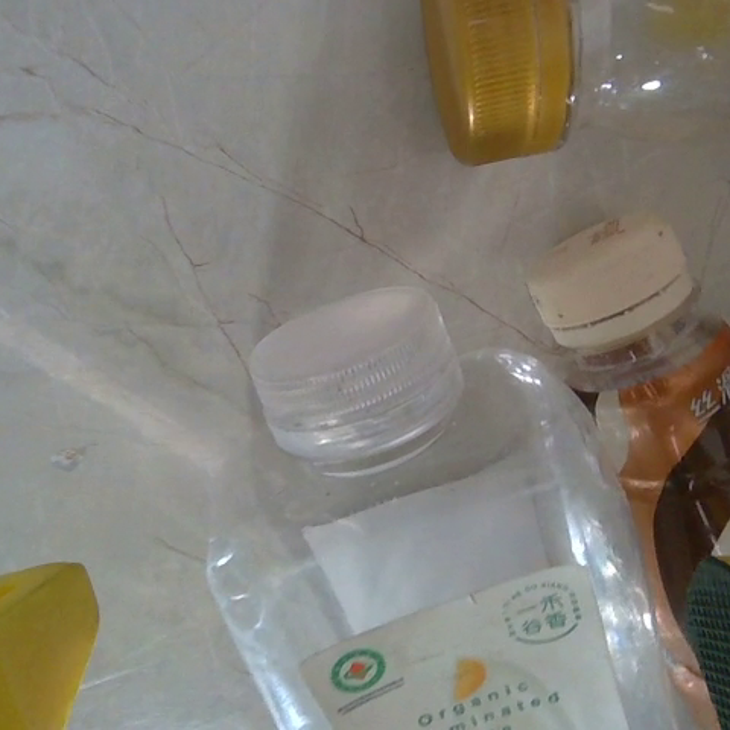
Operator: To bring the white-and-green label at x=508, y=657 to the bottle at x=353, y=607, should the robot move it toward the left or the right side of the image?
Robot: left
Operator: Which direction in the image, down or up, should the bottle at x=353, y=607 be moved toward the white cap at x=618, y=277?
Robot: up
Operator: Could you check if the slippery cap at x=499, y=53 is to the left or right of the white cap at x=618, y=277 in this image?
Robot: left
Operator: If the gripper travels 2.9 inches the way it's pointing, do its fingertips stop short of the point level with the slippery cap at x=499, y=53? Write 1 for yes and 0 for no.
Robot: 0
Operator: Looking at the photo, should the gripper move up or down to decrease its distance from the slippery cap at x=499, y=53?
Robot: up
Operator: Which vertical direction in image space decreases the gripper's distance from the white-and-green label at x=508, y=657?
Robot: down
